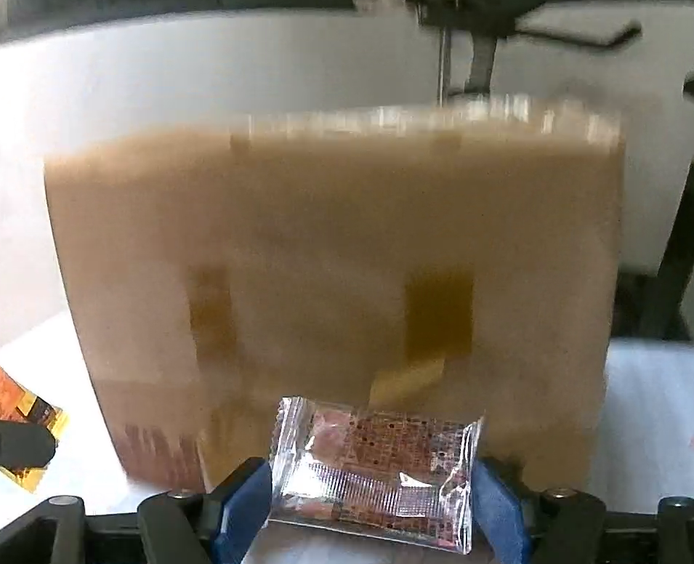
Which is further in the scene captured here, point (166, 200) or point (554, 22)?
point (554, 22)

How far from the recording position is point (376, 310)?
0.760 feet

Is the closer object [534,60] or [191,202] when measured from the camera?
[191,202]

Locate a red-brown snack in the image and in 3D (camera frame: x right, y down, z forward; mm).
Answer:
(373, 472), at (7, 49, 133)

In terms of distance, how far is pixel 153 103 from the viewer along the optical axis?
3.752ft

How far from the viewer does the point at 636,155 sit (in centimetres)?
110.8

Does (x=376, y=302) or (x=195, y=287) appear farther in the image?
(x=195, y=287)

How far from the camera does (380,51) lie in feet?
4.69

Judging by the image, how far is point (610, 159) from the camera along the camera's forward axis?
0.18m

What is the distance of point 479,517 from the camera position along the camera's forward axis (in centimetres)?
11.1

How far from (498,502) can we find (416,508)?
3.0cm

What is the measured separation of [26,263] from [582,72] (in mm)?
1377

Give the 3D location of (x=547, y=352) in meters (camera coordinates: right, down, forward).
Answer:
(0.083, 0.028, 0.213)

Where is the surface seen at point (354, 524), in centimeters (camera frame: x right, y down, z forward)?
(0.2, 5.9, 12.4)

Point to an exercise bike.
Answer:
[690, 215]

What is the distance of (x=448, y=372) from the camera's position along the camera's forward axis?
0.758ft

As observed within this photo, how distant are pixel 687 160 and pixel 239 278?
1.12 metres

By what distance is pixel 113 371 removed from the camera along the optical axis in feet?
1.02

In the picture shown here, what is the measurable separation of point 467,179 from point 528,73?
4.307 ft
